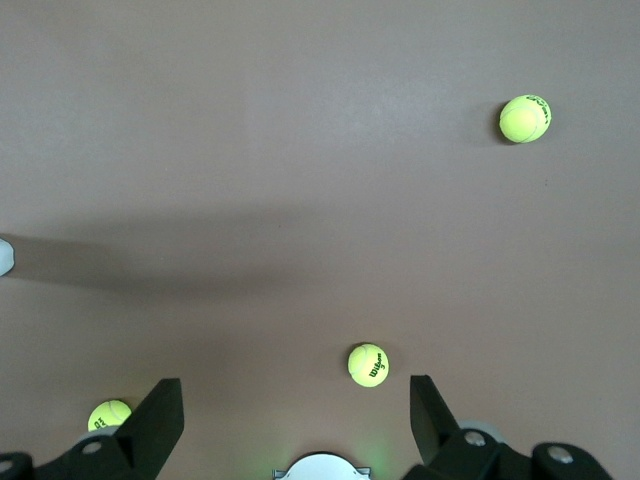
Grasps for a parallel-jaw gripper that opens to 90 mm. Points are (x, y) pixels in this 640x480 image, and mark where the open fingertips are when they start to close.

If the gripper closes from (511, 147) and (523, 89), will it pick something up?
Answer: Yes

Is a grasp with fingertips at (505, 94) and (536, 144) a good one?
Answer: Yes

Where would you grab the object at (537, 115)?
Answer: [[521, 89], [523, 148]]

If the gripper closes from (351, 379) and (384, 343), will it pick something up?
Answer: Yes

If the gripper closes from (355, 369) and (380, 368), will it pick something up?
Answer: No

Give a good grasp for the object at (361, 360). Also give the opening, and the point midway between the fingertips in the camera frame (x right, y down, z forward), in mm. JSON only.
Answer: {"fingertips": [[342, 367], [392, 357]], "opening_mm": 86, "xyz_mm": [76, 203, 650]}

